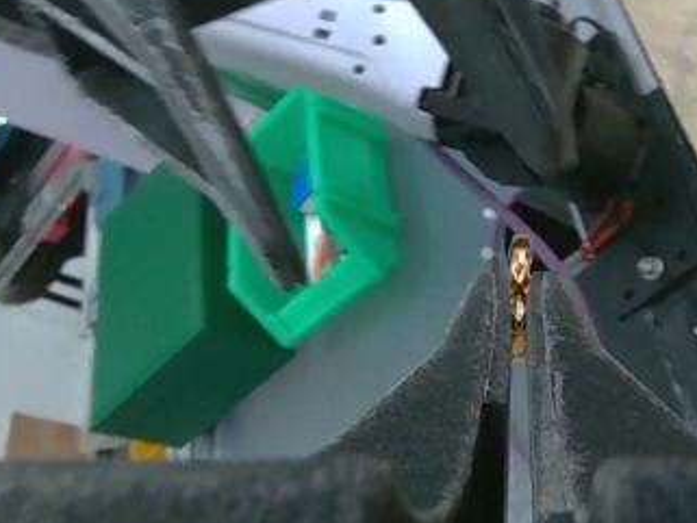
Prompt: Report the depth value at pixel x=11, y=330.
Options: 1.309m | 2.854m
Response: 2.854m

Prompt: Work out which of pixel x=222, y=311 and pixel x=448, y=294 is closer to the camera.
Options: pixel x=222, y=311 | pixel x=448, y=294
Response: pixel x=448, y=294

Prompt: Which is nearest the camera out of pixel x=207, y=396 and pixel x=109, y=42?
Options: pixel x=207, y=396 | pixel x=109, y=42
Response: pixel x=109, y=42

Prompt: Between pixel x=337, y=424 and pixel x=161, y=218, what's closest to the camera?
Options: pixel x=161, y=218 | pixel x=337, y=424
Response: pixel x=337, y=424

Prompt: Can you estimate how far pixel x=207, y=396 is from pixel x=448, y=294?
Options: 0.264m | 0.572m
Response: 0.264m

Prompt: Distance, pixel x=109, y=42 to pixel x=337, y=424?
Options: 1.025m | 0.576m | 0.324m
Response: 0.576m

